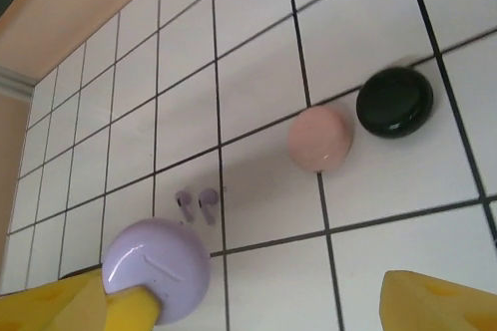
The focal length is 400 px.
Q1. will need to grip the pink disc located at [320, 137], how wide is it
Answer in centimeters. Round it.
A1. 5 centimeters

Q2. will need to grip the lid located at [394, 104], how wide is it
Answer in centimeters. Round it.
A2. 5 centimeters

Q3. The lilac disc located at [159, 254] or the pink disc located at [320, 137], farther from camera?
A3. The pink disc

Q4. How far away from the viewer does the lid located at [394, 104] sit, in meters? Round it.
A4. 0.25 meters

